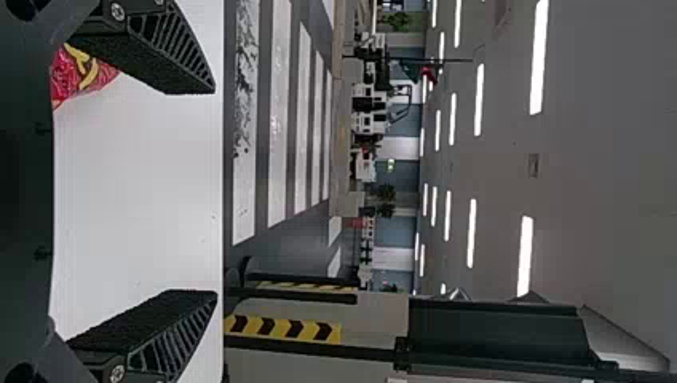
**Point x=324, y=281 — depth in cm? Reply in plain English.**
263 centimetres from the camera.

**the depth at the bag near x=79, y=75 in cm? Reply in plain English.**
It's roughly 31 centimetres from the lens.

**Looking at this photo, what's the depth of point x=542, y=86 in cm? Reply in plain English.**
Around 375 centimetres.

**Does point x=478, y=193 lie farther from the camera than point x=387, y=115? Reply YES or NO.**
NO

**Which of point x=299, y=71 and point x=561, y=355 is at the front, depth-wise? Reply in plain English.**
The closer one is point x=561, y=355.

